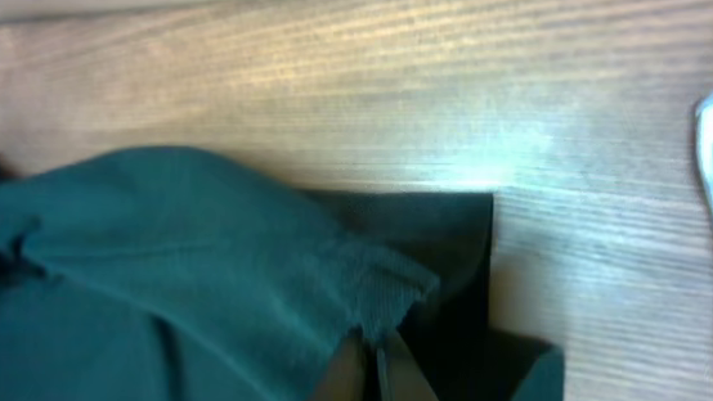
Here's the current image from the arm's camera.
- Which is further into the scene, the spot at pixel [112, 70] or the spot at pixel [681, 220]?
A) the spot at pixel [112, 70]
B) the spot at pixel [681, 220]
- A
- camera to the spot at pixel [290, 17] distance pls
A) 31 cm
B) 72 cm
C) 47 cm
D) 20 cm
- A
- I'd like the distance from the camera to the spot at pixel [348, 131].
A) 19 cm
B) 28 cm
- B
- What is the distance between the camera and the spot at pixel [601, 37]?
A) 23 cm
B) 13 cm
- A
